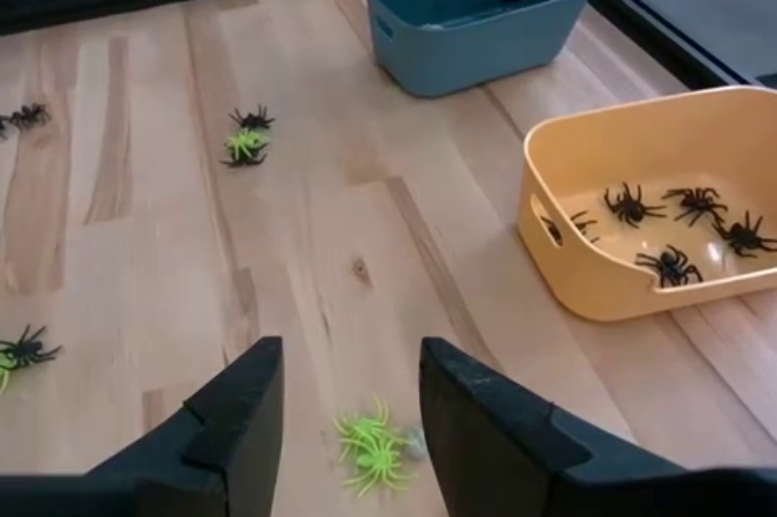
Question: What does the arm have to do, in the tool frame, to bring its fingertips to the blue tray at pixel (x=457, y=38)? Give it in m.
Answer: 0.085 m right, 0.080 m up, 0.284 m forward.

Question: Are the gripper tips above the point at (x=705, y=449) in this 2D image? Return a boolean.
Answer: True.

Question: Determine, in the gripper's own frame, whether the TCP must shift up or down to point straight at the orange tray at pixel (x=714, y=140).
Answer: Up.

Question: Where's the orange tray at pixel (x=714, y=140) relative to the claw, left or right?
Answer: Right.

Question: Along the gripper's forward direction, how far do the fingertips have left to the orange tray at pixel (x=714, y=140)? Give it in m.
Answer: 0.213 m.

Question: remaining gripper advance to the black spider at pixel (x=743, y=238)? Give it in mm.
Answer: 182 mm.

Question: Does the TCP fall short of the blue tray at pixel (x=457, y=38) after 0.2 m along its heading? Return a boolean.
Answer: True

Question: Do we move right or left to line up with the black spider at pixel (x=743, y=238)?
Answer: Right.

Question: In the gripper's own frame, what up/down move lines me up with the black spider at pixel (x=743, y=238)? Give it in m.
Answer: 0.027 m down.

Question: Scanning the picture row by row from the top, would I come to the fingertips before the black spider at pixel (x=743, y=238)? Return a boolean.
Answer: False.

